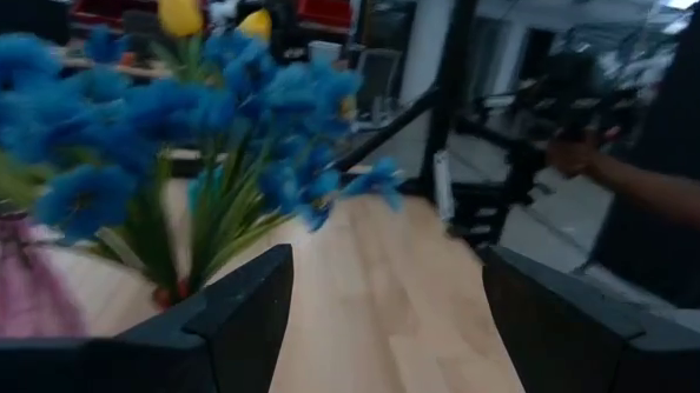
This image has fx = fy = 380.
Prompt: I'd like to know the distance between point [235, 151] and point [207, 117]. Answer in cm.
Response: 2.1 centimetres.

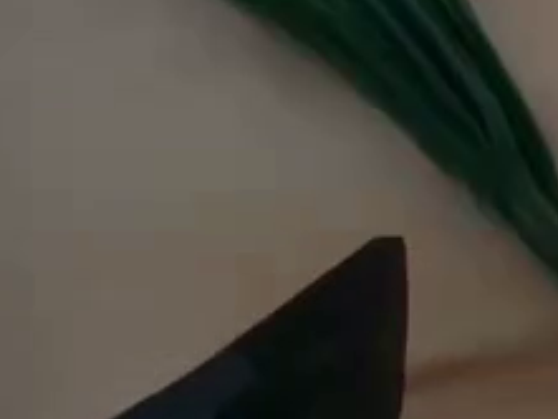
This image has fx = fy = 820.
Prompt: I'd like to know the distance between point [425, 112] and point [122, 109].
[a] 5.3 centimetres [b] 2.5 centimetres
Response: [a]

